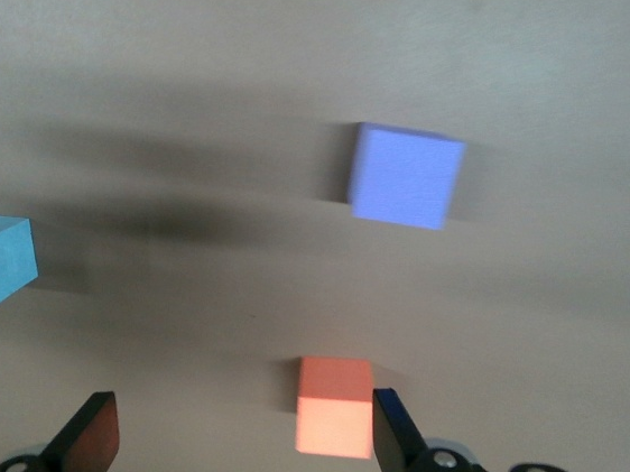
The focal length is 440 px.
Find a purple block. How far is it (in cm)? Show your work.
Position in the image: (406, 176)
Edge pixels: (397, 223), (412, 131)
Apparent size = sqrt((412 - 397)^2 + (223 - 131)^2) = 93 px
True size ≈ 6.1 cm
Depth = focal length * true size / apparent size = 440 * 6.1 / 93 = 28.9 cm
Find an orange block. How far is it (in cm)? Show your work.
Position in the image: (335, 422)
Edge pixels: (333, 455), (337, 358)
Apparent size = sqrt((337 - 333)^2 + (455 - 358)^2) = 97 px
True size ≈ 8.4 cm
Depth = focal length * true size / apparent size = 440 * 8.4 / 97 = 38.1 cm
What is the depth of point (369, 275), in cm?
37.8
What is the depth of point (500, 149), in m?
0.329
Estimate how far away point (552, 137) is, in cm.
32.2
